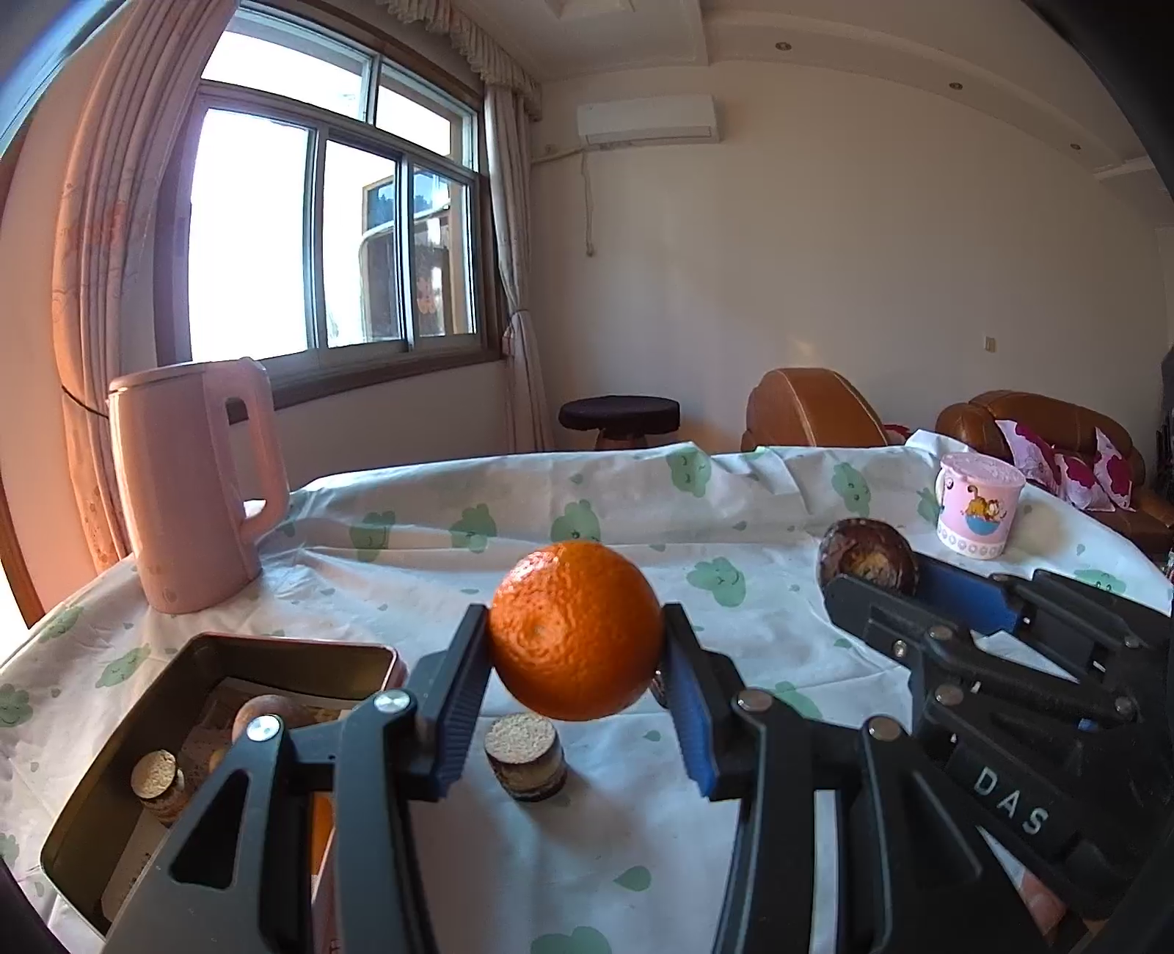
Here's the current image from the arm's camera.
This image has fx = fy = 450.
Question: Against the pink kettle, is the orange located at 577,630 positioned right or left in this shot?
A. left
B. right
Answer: B.

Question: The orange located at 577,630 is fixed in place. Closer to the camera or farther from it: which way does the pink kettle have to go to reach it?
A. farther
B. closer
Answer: B.

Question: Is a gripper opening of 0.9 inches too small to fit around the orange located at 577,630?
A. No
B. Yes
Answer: B.

